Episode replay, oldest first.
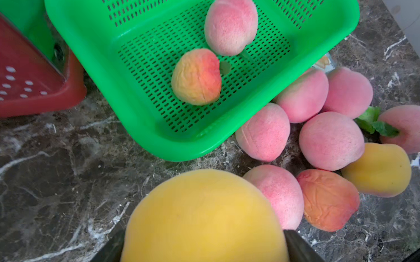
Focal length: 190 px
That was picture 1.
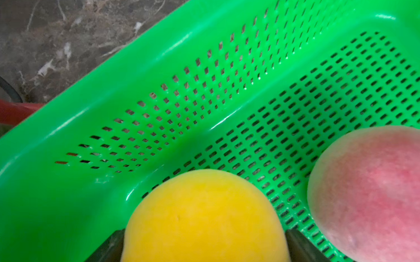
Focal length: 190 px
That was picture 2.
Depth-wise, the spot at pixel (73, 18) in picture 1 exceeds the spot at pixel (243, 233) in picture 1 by 14.4 centimeters.
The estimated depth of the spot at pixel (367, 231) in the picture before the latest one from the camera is 30.7 centimeters.
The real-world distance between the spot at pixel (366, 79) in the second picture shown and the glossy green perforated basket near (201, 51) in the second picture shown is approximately 16.9 centimeters.
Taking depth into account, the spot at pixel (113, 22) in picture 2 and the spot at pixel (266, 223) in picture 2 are 22.1 centimeters apart.
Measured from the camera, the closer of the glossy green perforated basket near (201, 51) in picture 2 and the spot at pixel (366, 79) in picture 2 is the glossy green perforated basket near (201, 51) in picture 2.
